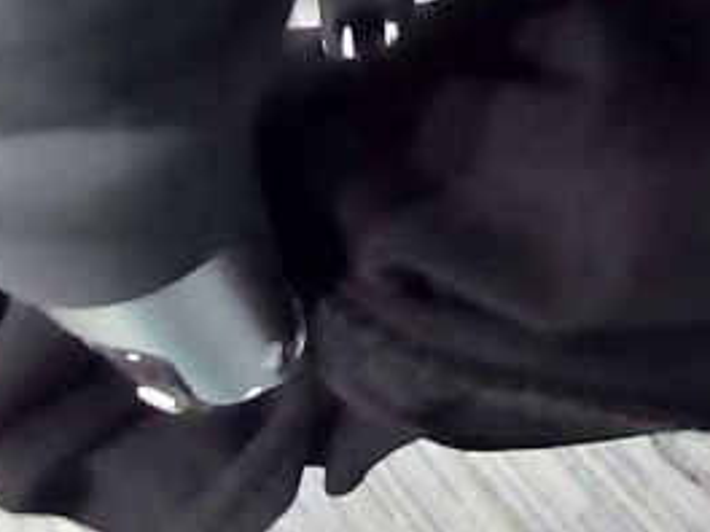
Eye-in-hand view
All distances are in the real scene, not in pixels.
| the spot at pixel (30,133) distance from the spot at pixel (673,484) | 70.6 cm |
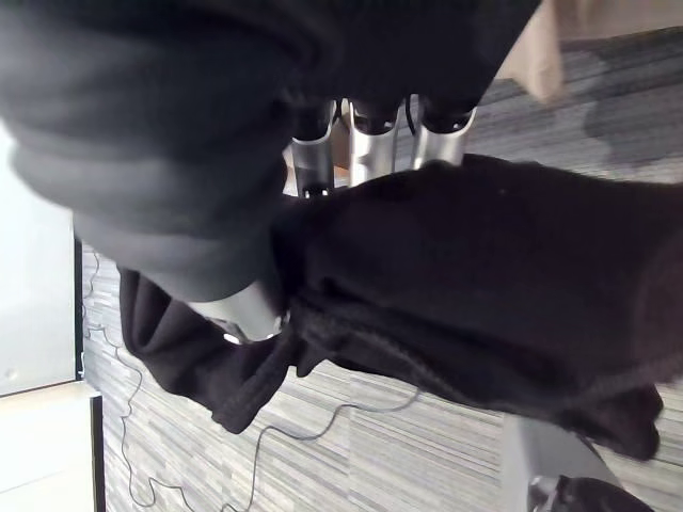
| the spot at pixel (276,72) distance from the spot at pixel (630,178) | 56.9 cm |
